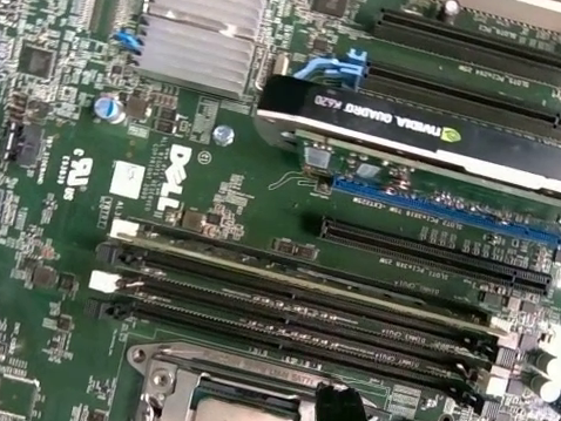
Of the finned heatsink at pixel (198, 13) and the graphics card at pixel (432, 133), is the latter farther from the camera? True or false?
false
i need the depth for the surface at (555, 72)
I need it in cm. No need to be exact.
about 17 cm
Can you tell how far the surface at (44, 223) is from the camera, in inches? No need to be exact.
about 8 in
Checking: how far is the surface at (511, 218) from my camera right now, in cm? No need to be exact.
about 18 cm
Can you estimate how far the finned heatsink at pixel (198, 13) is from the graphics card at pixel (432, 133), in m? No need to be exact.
about 0.11 m
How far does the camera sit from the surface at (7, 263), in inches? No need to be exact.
about 8 in
